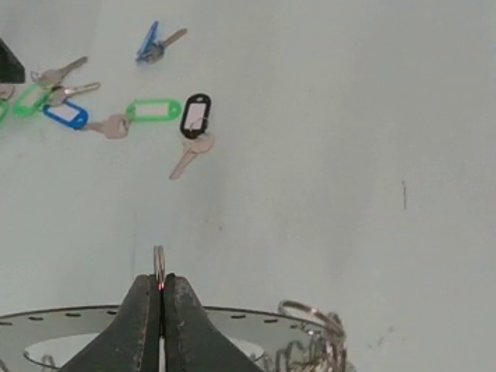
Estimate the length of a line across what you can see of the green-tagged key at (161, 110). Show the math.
Physical size ≈ 5.0 cm
Edge pixels: (126, 110), (182, 110)
Apparent size = 182 - 126 = 56 px
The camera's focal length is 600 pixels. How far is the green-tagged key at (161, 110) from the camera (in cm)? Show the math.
Distance = focal length × physical size / apparent size = 600 × 5.0 / 56 = 53.6 cm
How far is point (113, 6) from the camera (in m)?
0.607
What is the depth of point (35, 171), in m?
0.518
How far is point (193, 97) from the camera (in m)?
0.527
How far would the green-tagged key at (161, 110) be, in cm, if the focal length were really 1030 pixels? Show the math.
Distance = focal length × physical size / apparent size = 1030 × 5.0 / 56 = 92.0 cm
